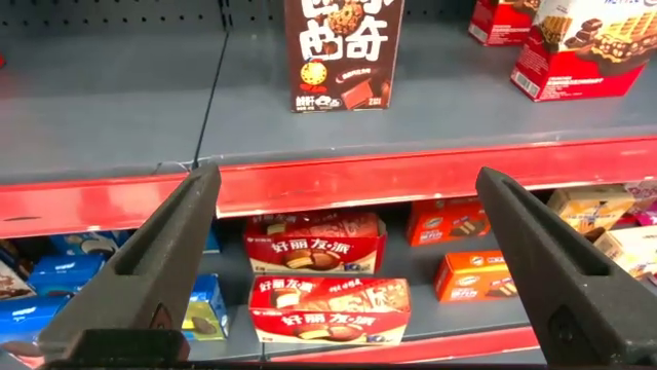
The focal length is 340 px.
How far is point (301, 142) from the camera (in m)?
0.28
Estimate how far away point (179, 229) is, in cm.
8.8
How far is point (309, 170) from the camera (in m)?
0.27
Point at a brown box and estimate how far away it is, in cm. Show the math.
Pixel: (343, 31)
Edge pixels: (288, 56), (395, 56)
Span in the image = 395 - 288 = 107 px
Physical span ≈ 8.9 cm
Distance from the camera = focal length * physical span / span in the image = 340 * 8.9 / 107 = 28.3 cm
